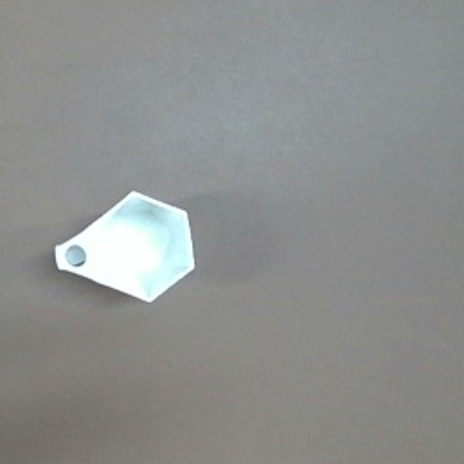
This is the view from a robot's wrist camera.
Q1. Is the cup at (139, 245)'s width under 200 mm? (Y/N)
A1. Y

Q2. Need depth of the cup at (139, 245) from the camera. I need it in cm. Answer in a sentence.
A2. The estimated depth of the cup at (139, 245) from the camera is 61.3 cm.

